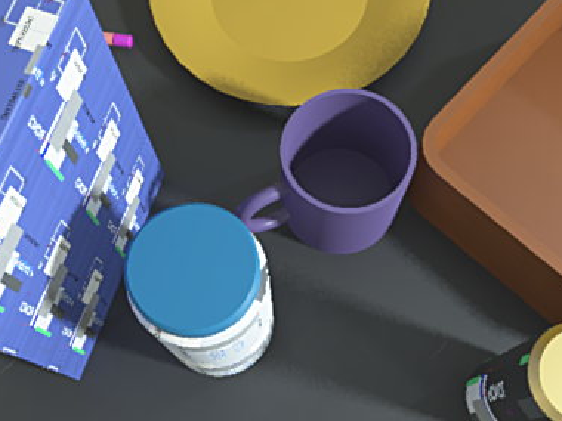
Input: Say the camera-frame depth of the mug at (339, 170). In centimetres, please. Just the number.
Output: 51.2
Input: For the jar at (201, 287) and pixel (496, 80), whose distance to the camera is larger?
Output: pixel (496, 80)
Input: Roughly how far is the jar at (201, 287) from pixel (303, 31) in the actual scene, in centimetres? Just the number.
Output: 27.6
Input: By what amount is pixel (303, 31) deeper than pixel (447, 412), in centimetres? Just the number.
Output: 8.9
